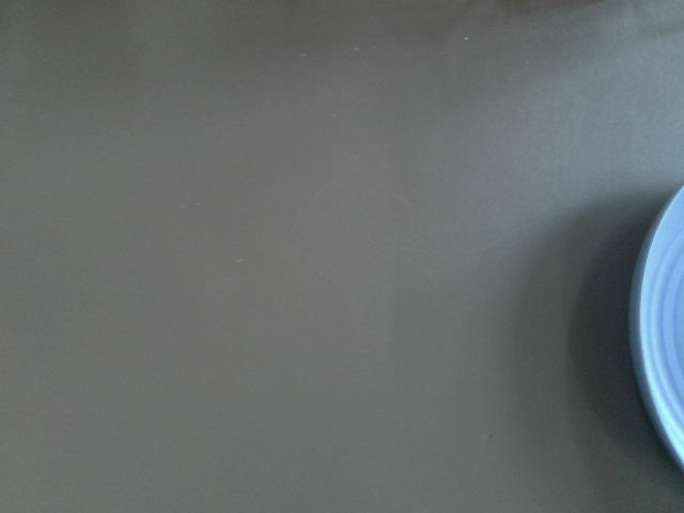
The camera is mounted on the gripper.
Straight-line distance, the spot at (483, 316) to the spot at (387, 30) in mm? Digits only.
187
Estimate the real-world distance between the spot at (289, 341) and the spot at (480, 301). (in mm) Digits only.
114
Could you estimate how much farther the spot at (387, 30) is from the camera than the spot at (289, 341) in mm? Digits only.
42
